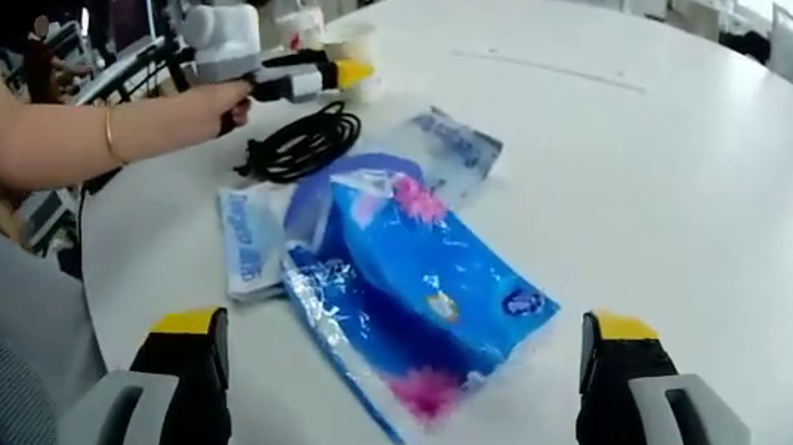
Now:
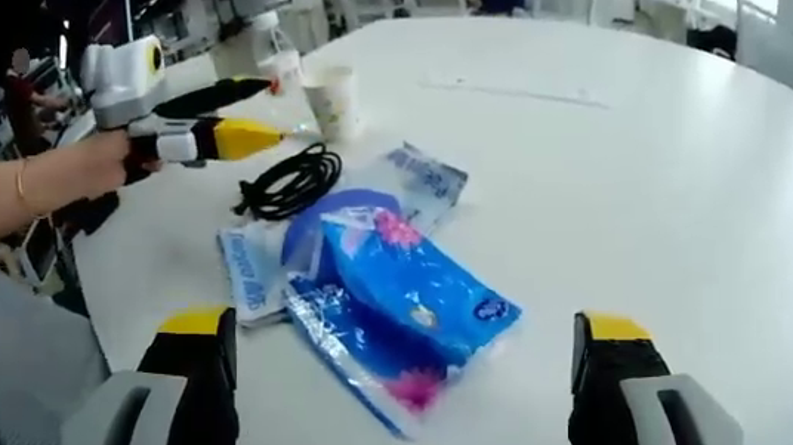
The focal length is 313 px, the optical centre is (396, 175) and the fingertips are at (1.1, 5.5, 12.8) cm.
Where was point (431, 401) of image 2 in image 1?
[443, 408]
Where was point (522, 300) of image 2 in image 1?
[558, 294]
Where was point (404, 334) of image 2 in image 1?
[418, 325]
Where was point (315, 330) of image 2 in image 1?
[313, 311]
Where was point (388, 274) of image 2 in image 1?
[404, 251]
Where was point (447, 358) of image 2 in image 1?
[471, 362]
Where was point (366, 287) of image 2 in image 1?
[377, 265]
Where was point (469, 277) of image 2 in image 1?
[499, 261]
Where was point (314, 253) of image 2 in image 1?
[320, 220]
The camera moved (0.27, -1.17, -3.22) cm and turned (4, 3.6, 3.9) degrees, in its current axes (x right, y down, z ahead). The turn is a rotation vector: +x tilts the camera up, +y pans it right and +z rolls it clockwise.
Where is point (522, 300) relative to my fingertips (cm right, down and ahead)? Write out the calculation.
In image 1: (558, 294)
Lens distortion: too large to triangulate
Depth by eye ≈ 18.7 cm
Right of the camera ≈ 8.5 cm
Down from the camera ≈ 8.5 cm
Offset = (right, down, depth) - fingertips = (8.5, 8.5, 18.7) - (1.1, 5.5, 12.8) = (7.4, 3.0, 5.9) cm
Is that point where the fingertips would close? no
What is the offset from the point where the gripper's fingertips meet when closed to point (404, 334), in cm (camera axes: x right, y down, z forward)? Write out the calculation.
In image 1: (418, 325)
Lens distortion: too large to triangulate
Depth by eye ≈ 15.5 cm
Right of the camera ≈ 0.4 cm
Down from the camera ≈ 8.7 cm
Offset = (right, down, depth) - fingertips = (0.4, 8.7, 15.5) - (1.1, 5.5, 12.8) = (-0.7, 3.2, 2.7) cm
Is that point where the fingertips would close? no
